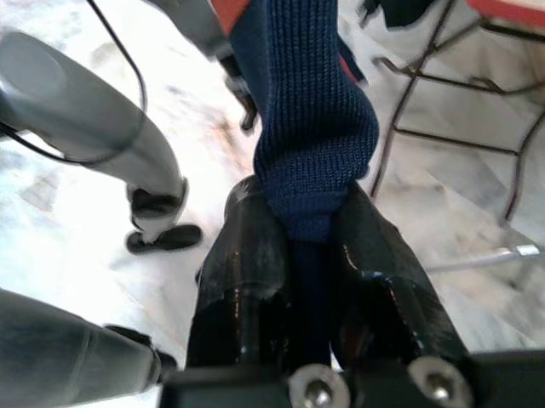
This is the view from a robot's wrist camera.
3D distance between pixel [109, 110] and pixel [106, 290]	623 millimeters
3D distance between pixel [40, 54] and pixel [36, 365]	273 millimeters
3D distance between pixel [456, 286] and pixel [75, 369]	983 millimeters
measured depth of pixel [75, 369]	292 millimeters
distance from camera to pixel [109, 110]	370 millimeters
